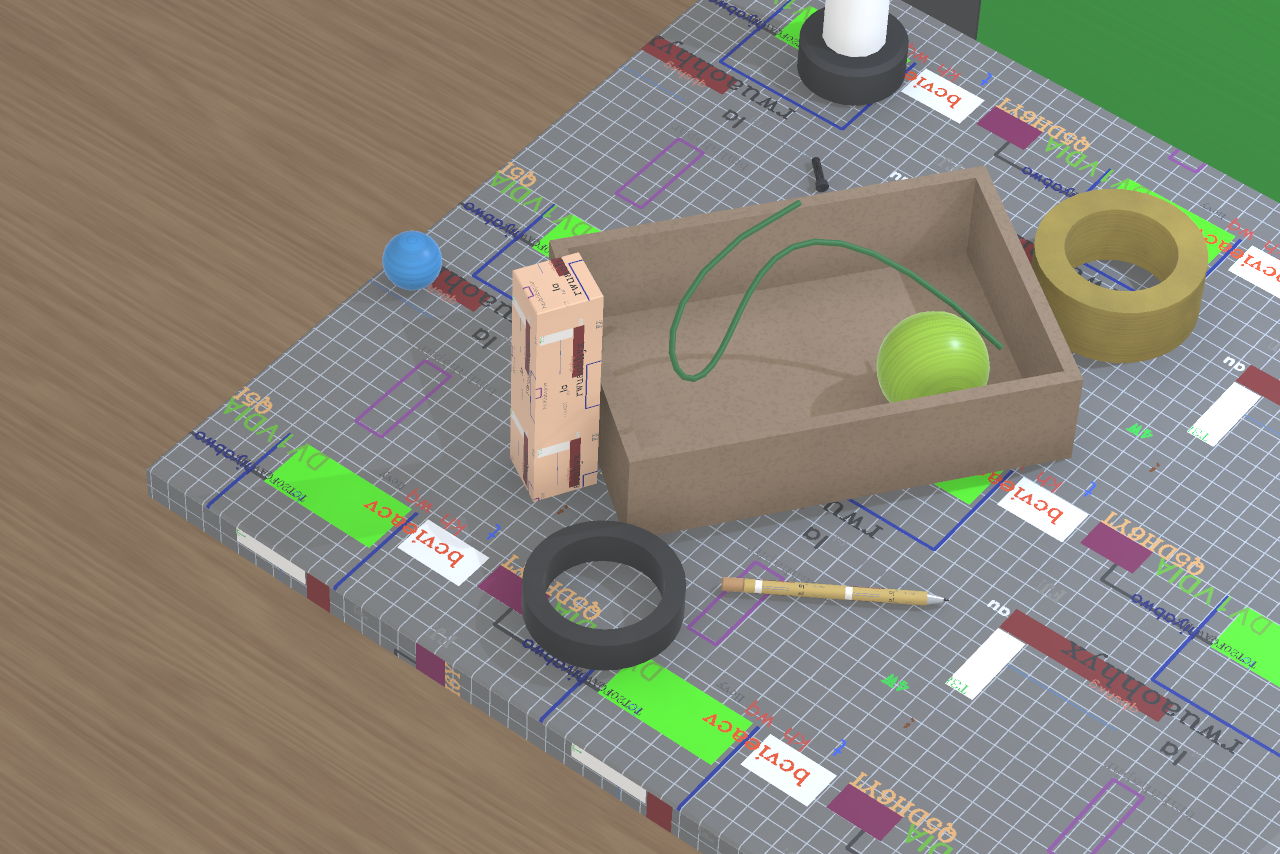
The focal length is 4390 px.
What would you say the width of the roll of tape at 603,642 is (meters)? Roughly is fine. Somewhere near 0.1 metres.
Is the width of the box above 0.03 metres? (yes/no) Yes.
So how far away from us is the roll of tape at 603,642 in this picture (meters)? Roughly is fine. The camera is 2.7 metres from the roll of tape at 603,642.
